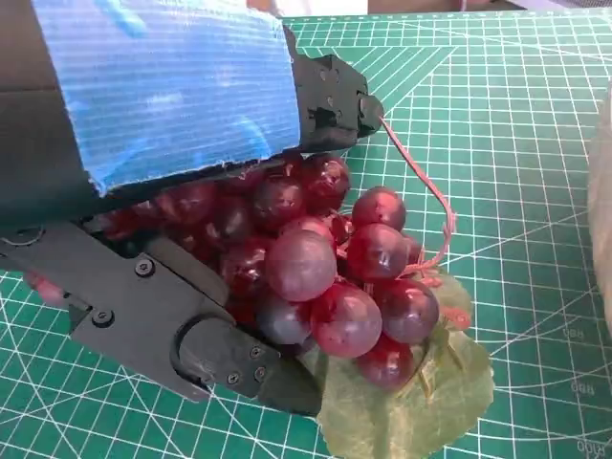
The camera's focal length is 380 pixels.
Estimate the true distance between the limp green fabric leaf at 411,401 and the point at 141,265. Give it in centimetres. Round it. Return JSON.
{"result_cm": 8}
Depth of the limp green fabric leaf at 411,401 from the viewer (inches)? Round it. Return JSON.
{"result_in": 4}
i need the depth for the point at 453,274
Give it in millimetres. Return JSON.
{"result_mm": 140}
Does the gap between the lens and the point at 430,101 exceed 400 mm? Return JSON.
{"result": false}
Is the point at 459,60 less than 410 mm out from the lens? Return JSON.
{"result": true}
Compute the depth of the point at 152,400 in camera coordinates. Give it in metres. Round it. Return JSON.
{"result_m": 0.13}
